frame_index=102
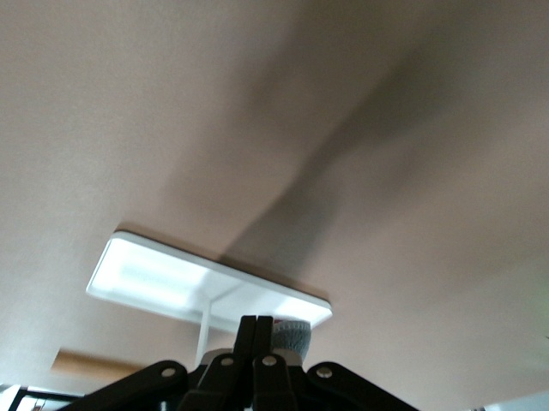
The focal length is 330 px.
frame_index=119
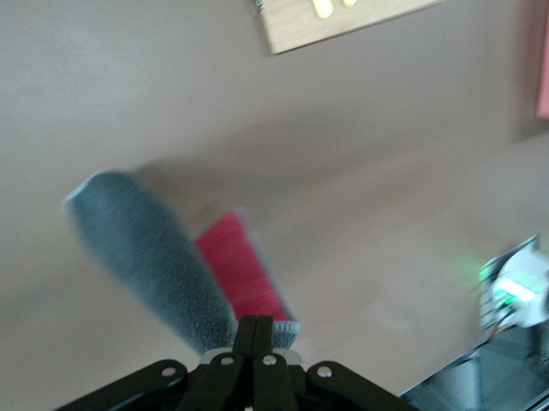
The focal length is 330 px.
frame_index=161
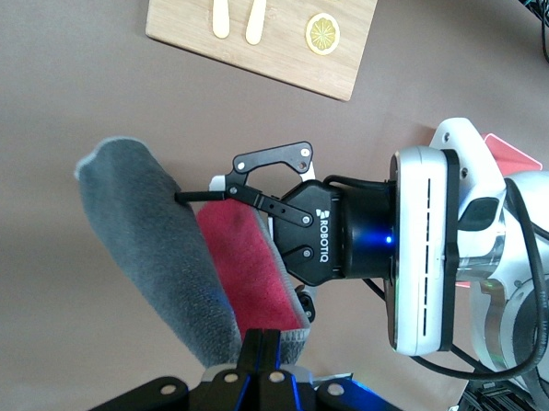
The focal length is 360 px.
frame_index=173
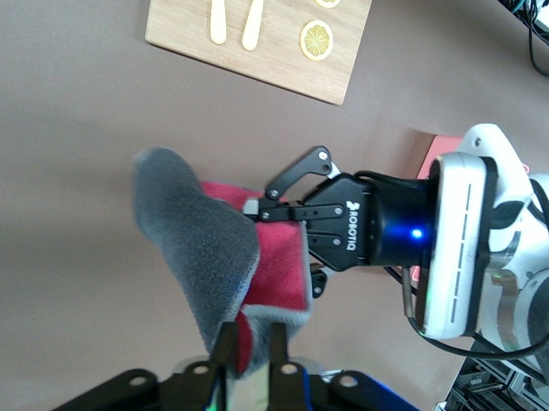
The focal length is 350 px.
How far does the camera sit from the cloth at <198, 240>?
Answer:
19.3 cm.
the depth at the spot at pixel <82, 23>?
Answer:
43.5 cm.
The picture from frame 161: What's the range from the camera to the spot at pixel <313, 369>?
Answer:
82.5 cm.
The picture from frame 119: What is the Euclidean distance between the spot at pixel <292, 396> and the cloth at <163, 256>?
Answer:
14.0 cm.
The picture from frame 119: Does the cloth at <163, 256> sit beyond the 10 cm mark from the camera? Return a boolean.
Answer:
True
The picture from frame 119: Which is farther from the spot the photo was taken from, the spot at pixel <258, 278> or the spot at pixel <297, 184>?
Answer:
The spot at pixel <297, 184>.
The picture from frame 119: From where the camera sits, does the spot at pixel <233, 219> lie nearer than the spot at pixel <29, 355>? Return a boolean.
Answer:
True
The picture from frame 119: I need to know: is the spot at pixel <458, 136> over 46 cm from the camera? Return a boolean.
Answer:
True
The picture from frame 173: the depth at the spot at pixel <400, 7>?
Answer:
63.0 cm.
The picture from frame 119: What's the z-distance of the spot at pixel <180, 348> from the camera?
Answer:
58.2 cm.
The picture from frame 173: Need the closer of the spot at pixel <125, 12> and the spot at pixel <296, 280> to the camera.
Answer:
The spot at pixel <296, 280>.
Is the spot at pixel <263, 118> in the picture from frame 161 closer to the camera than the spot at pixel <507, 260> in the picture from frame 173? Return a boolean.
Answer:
False
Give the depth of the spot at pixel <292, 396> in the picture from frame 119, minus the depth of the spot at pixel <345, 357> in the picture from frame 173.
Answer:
-79.9 cm.
